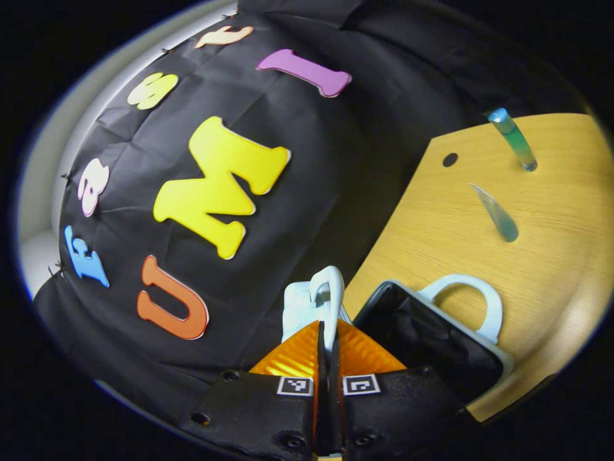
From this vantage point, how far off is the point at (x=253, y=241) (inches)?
19.9 inches

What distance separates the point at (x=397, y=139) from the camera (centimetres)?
51.8 centimetres

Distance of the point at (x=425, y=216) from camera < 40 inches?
Yes

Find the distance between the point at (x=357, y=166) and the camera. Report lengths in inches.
20.1 inches

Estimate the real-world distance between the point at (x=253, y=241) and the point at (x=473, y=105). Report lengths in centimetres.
88.8 centimetres

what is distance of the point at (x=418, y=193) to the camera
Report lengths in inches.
19.5 inches

